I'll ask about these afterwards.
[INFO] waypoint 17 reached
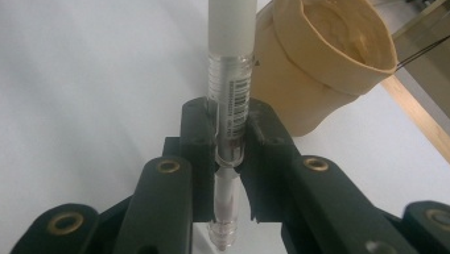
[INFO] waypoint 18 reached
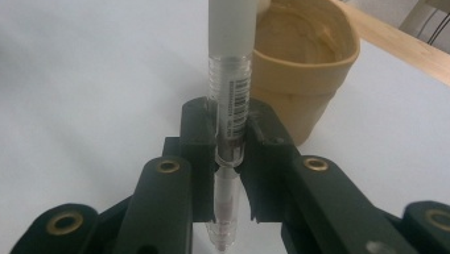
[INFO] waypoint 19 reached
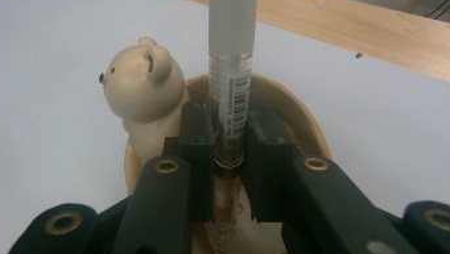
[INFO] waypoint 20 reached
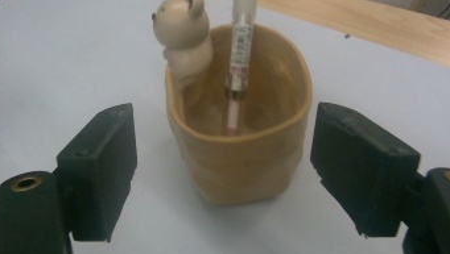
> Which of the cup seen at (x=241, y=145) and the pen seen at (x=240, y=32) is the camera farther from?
the pen
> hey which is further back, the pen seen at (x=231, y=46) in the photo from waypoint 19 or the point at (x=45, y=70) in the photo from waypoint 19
the point at (x=45, y=70) in the photo from waypoint 19
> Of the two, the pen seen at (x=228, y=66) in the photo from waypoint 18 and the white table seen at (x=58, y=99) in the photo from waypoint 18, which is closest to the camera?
the pen
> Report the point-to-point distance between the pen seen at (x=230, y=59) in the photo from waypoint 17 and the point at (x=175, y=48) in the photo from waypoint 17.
12.0 centimetres
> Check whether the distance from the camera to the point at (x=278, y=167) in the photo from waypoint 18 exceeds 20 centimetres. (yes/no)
no
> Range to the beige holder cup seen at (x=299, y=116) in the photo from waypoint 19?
9.5 centimetres
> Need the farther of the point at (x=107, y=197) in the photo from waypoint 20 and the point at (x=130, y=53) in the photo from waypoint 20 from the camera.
the point at (x=130, y=53) in the photo from waypoint 20
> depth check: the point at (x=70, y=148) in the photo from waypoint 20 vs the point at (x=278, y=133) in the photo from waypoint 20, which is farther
the point at (x=278, y=133) in the photo from waypoint 20
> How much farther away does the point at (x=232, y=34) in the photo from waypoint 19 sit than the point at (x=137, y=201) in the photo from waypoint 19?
2.1 centimetres
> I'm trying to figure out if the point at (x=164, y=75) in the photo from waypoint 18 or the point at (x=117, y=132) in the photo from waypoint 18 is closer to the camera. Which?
the point at (x=117, y=132) in the photo from waypoint 18
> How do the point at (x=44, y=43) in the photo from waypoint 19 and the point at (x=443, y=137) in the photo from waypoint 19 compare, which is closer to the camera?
the point at (x=443, y=137) in the photo from waypoint 19
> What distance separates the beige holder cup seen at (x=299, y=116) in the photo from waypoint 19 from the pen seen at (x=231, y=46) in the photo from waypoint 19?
3.2 centimetres
